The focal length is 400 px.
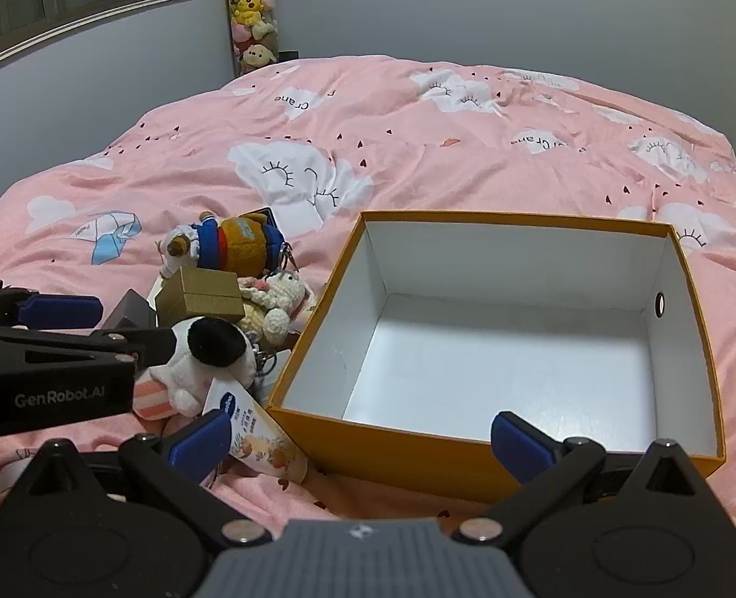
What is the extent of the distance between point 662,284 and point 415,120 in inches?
22.65

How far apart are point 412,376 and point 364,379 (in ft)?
0.154

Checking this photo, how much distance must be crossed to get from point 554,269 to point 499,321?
0.079 meters

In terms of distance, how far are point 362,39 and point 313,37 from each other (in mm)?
263

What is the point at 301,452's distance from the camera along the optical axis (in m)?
0.286

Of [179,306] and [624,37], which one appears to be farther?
[624,37]

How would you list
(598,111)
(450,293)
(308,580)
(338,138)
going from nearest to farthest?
(308,580) → (450,293) → (338,138) → (598,111)

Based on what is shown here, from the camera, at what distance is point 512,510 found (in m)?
0.059

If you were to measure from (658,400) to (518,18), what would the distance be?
189.5 cm

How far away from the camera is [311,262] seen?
1.528 ft

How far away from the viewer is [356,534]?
5.5 cm

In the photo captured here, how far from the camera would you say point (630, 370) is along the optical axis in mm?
312

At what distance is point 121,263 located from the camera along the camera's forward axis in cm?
36.8

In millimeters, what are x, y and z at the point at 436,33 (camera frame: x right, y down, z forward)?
(329, -1287, 1627)

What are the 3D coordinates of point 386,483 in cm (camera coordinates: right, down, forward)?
(1.4, 13.8, 28.0)

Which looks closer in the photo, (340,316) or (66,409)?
(66,409)

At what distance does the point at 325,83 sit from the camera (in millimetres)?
831

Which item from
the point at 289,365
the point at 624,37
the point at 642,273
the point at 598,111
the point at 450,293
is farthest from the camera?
the point at 624,37

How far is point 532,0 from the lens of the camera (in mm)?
1379

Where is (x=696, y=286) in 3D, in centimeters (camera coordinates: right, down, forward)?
(32.9, -1.8, 30.4)

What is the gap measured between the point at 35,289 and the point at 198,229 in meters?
0.178

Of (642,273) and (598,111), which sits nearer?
(642,273)

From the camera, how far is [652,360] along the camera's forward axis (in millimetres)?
309
